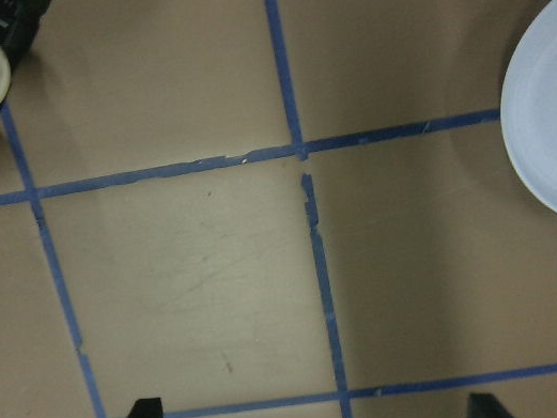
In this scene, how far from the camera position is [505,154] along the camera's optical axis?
416 millimetres

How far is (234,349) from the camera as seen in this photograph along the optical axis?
465mm

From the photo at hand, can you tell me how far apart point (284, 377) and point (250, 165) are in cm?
20.6

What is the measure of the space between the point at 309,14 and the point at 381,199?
6.37 inches

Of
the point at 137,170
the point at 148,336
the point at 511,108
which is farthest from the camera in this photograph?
the point at 148,336

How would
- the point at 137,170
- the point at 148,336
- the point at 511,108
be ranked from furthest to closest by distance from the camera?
the point at 148,336, the point at 137,170, the point at 511,108

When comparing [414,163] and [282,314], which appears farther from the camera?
[282,314]

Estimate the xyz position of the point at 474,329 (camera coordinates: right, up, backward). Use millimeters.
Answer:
(178, -110, -450)

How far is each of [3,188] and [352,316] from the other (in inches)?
13.18

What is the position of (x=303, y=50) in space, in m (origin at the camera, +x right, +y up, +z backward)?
(0.020, 0.127, -0.406)

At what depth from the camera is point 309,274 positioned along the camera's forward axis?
0.446m

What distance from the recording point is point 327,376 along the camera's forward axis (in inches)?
18.36

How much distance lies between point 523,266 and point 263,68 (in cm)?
28.2

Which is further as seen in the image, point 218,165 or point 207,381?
point 207,381

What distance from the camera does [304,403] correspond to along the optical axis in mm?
473

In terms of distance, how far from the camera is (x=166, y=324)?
462 millimetres

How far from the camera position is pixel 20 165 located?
0.436m

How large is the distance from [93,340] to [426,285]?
316 millimetres

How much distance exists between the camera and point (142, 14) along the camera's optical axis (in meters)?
0.405

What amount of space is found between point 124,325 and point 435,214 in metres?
0.303

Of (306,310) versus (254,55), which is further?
(306,310)

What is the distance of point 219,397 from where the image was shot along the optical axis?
476 mm

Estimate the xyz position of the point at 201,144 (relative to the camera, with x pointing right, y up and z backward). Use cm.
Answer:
(-6.6, 5.5, -42.6)
